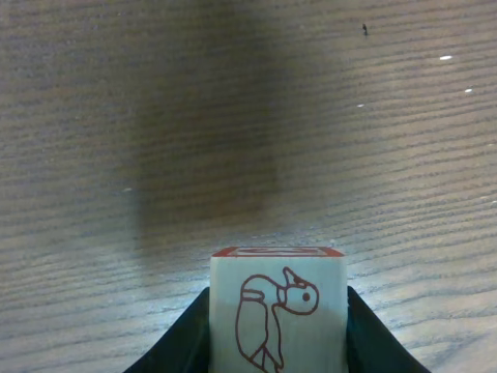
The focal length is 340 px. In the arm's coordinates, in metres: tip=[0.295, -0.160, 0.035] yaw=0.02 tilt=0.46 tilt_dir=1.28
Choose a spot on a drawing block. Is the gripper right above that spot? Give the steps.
Drawing block: pixel (279, 285)
Where the gripper would land: (272, 306)
Error right in the picture ≈ -0.002 m
Error up in the picture ≈ 0.012 m
Picture right, in the arm's axes = (cos(yaw), sin(yaw)) = (cos(0.02), sin(0.02)) = (1.000, 0.020)
Picture up, in the arm's axes = (-sin(yaw), cos(yaw)) = (-0.020, 1.000)
Move = error right × picture right + error up × picture up = -0.002 × (1.000, 0.020) + 0.012 × (-0.020, 1.000) = (-0.002, 0.012) m
New position = tip + move = (0.295, -0.160) + (-0.002, 0.012) = (0.293, -0.148) m
Length of the move = √((-0.002)² + 0.012²) = 0.012 m
Lined up (within 0.02 m)? 0.012 < 0.02, so yes
